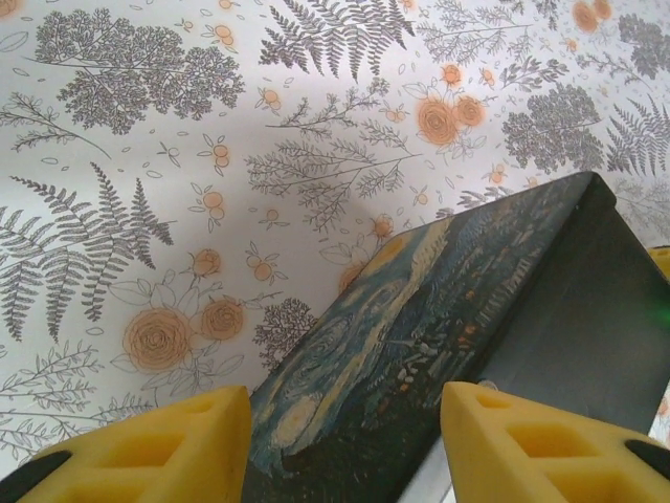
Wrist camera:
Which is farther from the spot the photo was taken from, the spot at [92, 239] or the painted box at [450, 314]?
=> The spot at [92, 239] sits farther back.
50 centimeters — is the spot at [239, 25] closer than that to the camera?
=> Yes
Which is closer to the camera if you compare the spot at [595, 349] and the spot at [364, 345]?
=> Pretty sure it's the spot at [595, 349].
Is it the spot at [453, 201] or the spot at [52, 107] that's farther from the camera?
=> The spot at [453, 201].
